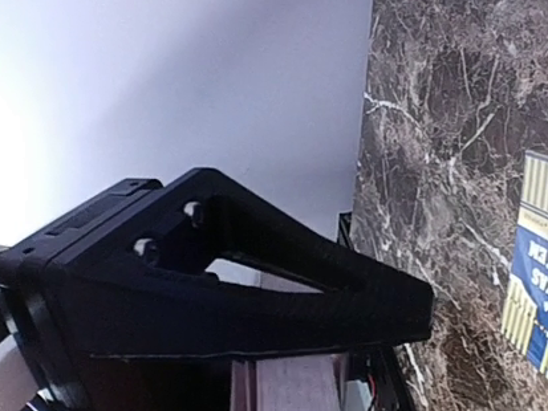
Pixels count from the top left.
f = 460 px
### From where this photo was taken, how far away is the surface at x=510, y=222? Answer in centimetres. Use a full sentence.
The camera sees the surface at x=510, y=222 at a depth of 22.2 cm.

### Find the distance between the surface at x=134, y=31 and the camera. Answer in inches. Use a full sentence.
In this image, the depth of the surface at x=134, y=31 is roughly 19.0 in.

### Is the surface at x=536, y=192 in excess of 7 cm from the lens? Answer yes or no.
yes

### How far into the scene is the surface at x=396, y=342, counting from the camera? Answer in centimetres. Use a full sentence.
The camera is separated from the surface at x=396, y=342 by 9.8 cm.

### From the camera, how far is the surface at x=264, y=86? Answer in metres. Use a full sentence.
The surface at x=264, y=86 lies at roughly 0.526 m from the camera.

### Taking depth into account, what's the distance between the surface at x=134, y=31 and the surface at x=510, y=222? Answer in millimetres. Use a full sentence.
Going straight from the surface at x=134, y=31 to the surface at x=510, y=222 covers 441 mm.

